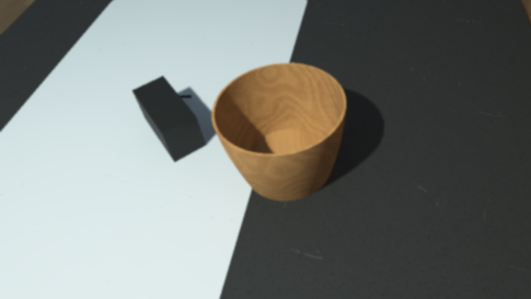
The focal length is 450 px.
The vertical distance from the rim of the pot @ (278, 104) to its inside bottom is 8 cm.
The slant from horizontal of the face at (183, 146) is 90°.
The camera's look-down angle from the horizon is 48°.
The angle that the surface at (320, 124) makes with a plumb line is 13°.
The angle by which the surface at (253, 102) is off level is 80°.
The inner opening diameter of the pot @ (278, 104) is 12 cm.
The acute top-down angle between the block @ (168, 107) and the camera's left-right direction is 58°.
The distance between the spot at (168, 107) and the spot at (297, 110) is 14 cm.
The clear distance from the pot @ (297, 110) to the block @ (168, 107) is 4 cm.
